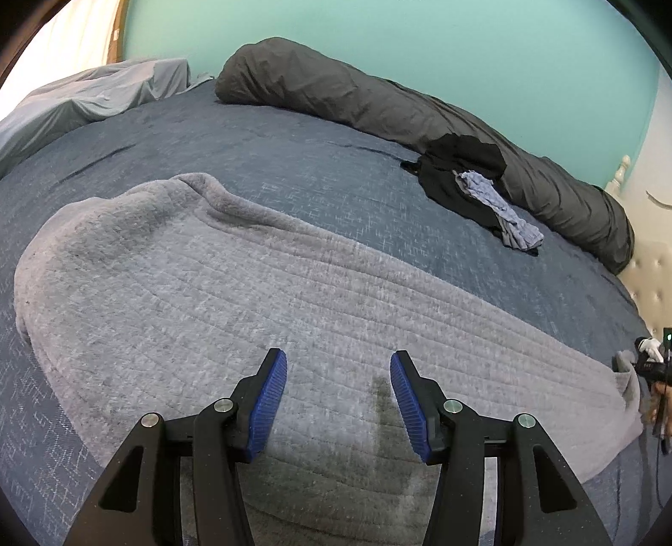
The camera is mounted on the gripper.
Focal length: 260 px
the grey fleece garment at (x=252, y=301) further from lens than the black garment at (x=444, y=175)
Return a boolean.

False

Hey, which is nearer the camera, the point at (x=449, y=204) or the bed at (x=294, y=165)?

bed at (x=294, y=165)

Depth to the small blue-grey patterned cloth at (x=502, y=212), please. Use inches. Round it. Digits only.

20

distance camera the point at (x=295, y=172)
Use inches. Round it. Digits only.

15

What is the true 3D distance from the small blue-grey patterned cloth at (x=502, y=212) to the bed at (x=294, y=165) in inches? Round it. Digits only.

18

